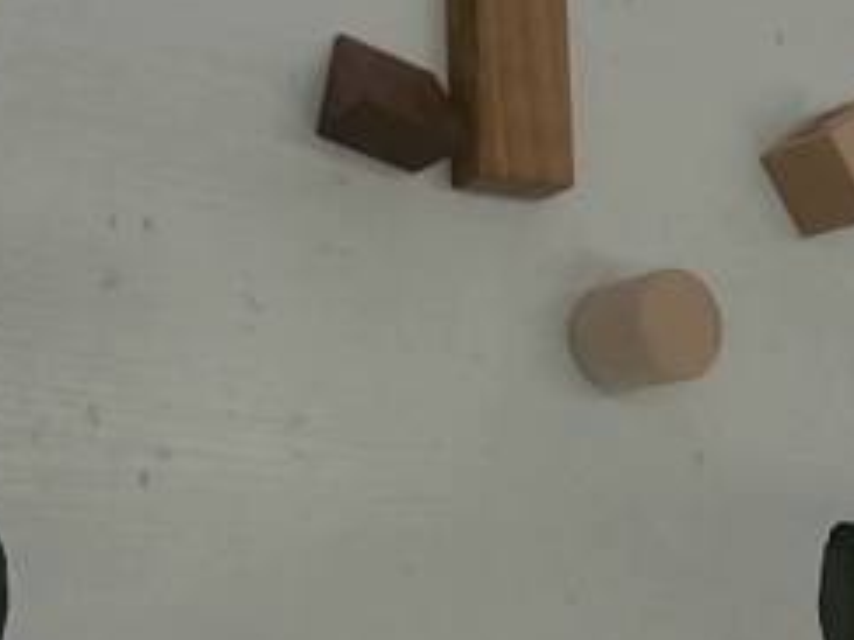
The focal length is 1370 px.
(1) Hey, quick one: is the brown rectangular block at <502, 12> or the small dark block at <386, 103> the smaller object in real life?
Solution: The small dark block
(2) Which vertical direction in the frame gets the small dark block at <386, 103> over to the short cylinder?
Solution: Down
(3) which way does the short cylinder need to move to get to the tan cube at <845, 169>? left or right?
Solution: Right
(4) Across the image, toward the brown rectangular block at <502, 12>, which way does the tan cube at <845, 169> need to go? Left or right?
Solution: Left
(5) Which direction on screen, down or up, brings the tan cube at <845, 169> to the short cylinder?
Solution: Down
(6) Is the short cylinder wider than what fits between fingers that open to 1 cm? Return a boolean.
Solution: True
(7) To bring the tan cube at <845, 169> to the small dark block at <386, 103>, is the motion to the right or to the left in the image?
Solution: Left
